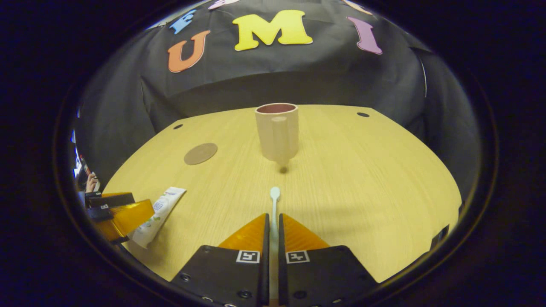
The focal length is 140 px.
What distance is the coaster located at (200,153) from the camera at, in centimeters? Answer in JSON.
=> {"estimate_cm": 31.4}
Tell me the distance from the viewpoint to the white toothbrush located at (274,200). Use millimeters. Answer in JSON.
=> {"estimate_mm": 181}
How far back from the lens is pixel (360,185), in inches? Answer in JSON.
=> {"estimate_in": 7.6}
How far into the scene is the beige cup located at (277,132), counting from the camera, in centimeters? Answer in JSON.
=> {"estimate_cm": 18.9}
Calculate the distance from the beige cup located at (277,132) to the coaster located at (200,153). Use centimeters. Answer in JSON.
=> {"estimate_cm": 23.2}
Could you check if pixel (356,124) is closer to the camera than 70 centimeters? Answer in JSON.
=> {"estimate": true}
